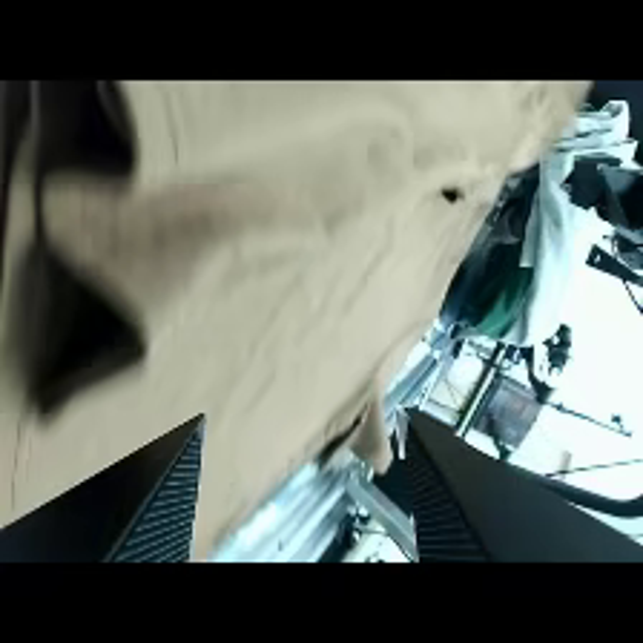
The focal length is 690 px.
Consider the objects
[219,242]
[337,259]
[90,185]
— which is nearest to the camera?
[90,185]

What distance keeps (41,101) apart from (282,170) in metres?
0.134

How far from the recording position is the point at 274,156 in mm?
272

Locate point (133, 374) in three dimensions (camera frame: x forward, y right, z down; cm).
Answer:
(26.1, -6.3, 1.6)

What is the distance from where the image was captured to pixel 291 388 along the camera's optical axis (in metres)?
0.447

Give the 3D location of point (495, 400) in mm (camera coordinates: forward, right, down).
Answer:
(3389, 961, 334)

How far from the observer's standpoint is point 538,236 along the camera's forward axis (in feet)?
2.976

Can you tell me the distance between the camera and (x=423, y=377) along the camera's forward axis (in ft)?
3.283

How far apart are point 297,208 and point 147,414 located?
0.372 feet

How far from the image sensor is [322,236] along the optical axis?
0.362 m

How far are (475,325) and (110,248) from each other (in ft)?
2.742

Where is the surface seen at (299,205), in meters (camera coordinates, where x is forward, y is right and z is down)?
(0.316, 0.000, -0.058)

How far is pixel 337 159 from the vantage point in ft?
1.073

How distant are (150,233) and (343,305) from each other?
242 mm

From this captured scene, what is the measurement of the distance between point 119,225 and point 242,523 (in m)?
0.352

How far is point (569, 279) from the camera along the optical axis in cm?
96.3

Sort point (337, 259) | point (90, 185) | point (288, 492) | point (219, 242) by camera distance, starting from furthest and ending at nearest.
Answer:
point (288, 492) → point (337, 259) → point (219, 242) → point (90, 185)

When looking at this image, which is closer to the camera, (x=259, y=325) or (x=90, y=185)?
(x=90, y=185)

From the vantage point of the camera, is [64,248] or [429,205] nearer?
[64,248]

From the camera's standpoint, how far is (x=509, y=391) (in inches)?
130.82

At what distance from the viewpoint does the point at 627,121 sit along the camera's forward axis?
0.890 metres

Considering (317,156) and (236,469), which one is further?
(236,469)

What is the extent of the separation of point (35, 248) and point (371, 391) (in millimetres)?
527
